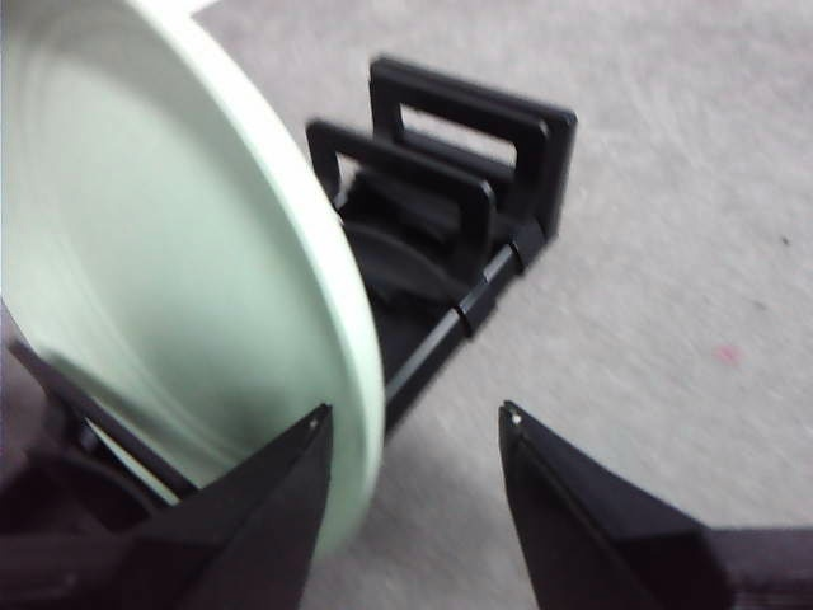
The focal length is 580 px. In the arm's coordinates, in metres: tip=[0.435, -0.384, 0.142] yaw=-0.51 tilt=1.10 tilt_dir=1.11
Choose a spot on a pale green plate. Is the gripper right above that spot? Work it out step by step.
Pale green plate: at (182, 273)
Going straight down, the gripper lands at: (445, 586)
Offset right in the image ≈ -0.072 m
Offset up in the image ≈ 0.057 m
Image right, in the arm's axes = (cos(yaw), sin(yaw)) = (cos(-0.51), sin(-0.51)) = (0.873, -0.488)
Image up, in the arm's axes = (-sin(yaw), cos(yaw)) = (0.488, 0.873)
Move = offset right × image right + offset up × image up = -0.072 × (0.873, -0.488) + 0.057 × (0.488, 0.873) = (-0.035, 0.085) m
New position = tip + move = (0.435, -0.384) + (-0.035, 0.085) = (0.400, -0.299) m
Distance to move = √((-0.035)² + 0.085²) = 0.092 m
Lined up (within 0.02 m)? 0.092 ≥ 0.02, so no
